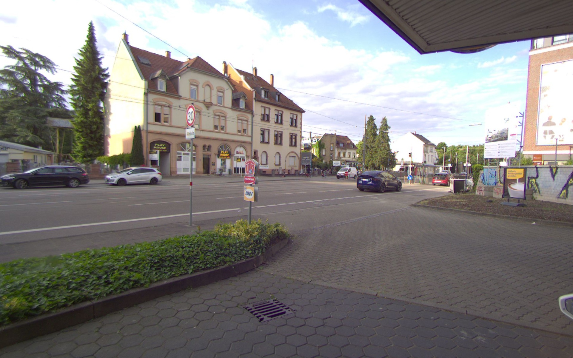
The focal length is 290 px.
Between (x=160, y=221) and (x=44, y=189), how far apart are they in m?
13.2

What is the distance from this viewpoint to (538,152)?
3210 cm

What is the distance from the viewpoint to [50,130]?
5919cm

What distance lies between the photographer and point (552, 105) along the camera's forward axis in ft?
103

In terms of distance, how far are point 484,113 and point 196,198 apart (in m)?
18.5

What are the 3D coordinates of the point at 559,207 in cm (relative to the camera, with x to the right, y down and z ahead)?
(976, 92, 1060)

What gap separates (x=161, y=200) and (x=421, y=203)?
1181 centimetres

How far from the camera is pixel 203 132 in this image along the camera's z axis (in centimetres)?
3832

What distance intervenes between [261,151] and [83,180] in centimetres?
2761

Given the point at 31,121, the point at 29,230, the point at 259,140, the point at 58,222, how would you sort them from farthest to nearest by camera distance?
the point at 31,121 → the point at 259,140 → the point at 58,222 → the point at 29,230

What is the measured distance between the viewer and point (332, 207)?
496 inches

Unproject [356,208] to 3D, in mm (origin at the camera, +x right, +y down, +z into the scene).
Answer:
(2921, 1111, 12678)

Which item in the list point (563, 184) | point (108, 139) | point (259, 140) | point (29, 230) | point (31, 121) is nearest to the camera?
point (29, 230)

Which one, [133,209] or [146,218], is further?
[133,209]

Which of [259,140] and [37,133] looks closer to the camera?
[259,140]

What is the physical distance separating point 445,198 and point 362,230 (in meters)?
8.35

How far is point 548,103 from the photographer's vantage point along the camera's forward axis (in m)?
31.5

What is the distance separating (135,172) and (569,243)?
87.2 feet

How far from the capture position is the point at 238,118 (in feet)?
141

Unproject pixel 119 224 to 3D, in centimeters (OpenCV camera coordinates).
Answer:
(-493, 121, 855)

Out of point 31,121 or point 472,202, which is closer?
point 472,202

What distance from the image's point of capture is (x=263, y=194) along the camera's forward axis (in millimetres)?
17191

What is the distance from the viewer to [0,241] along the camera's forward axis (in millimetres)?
6038
